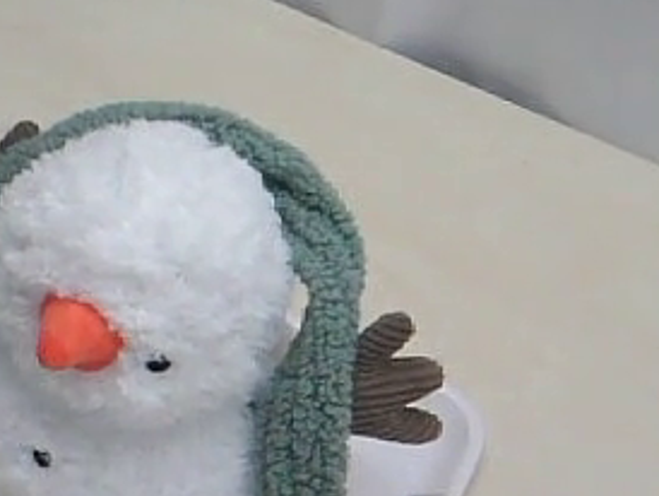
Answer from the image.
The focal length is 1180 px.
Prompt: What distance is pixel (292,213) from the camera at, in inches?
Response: 14 in.

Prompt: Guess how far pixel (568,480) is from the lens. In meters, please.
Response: 0.54 m.

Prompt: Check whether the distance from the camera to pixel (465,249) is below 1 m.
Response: Yes.

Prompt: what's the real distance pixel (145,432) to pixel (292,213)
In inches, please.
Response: 3 in.

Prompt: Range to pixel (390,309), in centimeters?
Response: 60 cm.

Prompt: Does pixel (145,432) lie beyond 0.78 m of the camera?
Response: No.

